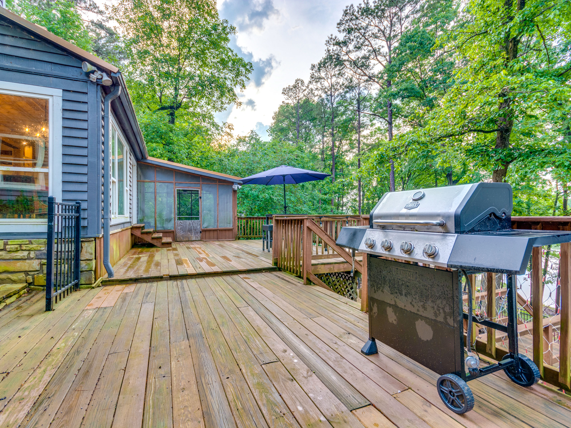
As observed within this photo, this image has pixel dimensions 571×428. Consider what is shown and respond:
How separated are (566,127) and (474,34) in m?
4.59

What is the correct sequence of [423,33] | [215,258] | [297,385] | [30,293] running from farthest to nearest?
[423,33]
[215,258]
[30,293]
[297,385]

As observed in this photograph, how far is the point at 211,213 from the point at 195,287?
5810mm

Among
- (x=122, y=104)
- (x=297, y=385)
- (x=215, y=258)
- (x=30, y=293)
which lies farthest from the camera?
(x=215, y=258)

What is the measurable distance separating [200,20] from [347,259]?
1548 centimetres

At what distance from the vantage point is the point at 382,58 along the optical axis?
40.6ft

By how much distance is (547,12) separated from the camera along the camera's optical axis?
238 inches

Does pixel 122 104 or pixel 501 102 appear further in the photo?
pixel 501 102

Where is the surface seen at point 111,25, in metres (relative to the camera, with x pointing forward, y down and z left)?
(12.56, -9.98, 9.22)

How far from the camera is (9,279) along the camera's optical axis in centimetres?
291

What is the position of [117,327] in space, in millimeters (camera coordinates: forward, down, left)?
(2155, 1029, 1527)

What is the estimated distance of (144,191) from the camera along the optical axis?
7.97 m

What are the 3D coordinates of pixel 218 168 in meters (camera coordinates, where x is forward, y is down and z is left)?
(12.15, -2.26, 3.42)

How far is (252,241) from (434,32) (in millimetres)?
11793

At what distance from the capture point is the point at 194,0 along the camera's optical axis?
42.0ft

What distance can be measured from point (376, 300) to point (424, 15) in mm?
14187

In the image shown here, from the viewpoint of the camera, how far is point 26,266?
9.71ft

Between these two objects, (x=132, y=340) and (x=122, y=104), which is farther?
(x=122, y=104)

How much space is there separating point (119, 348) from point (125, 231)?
4.58m

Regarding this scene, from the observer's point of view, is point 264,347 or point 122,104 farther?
point 122,104

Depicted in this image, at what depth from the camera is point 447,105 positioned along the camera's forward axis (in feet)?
25.3

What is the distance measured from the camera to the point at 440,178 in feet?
45.9

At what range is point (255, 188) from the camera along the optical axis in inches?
442
